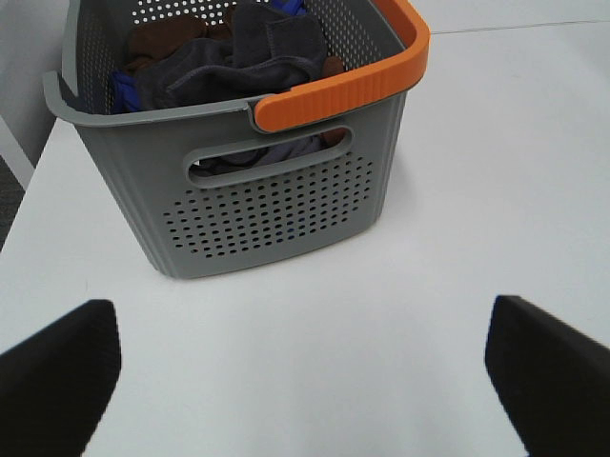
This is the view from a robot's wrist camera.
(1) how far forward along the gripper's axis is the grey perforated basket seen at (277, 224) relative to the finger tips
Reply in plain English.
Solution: About 259 mm along the axis.
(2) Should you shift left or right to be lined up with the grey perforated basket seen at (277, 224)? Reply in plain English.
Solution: My answer: left.
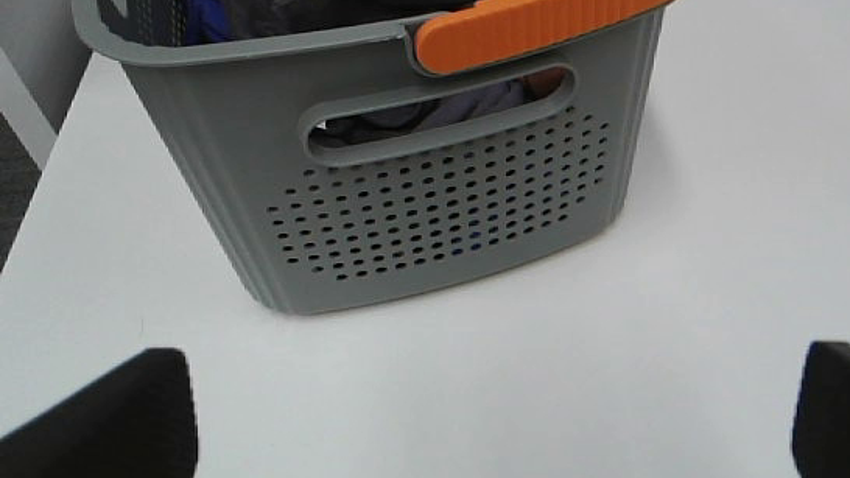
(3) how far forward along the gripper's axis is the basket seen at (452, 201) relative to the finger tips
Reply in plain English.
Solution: About 249 mm along the axis.
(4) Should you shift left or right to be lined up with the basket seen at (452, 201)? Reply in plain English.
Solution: My answer: left.
